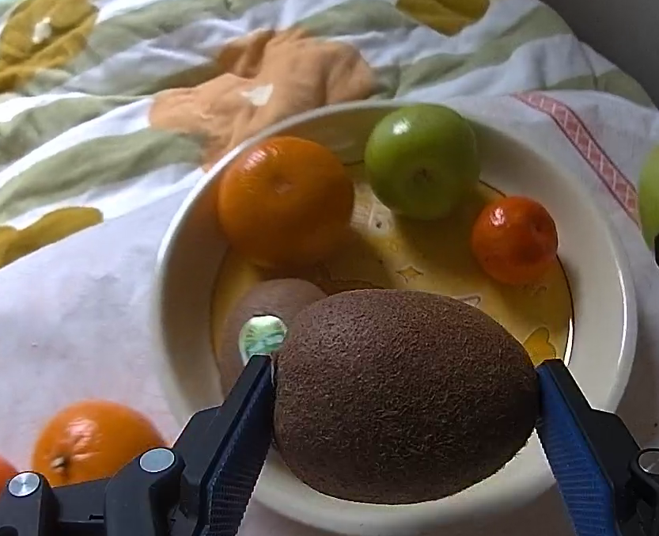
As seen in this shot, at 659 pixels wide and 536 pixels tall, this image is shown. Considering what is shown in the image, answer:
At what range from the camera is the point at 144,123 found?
0.551 m

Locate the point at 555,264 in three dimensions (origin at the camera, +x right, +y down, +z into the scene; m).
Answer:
(0.104, -0.001, 0.208)

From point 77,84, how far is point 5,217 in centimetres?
22.8

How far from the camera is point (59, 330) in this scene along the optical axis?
8.79 inches

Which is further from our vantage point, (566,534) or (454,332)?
(566,534)

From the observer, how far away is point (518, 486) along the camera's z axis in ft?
0.458

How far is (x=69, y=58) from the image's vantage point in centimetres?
62.1

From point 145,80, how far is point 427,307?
630 millimetres

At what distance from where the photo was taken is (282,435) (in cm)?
9.8

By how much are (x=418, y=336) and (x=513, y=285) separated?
0.129 meters

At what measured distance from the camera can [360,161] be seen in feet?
0.813

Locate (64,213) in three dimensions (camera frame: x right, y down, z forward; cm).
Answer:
(-30.8, -5.7, 49.8)

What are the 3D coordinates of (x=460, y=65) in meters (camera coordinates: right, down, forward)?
(0.159, -0.257, 0.561)

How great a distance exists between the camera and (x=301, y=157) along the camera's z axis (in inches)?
7.75

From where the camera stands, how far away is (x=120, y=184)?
0.513 m

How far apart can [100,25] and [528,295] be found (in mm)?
710

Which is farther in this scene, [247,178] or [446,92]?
[446,92]

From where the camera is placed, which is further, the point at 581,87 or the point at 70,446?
the point at 581,87

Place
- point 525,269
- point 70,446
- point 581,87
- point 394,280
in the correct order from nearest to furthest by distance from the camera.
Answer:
point 70,446
point 525,269
point 394,280
point 581,87

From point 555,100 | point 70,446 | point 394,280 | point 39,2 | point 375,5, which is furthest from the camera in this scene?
point 39,2

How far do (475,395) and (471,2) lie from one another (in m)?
0.682

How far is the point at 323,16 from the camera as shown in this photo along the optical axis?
1.983 ft

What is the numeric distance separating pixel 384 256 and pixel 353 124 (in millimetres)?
71
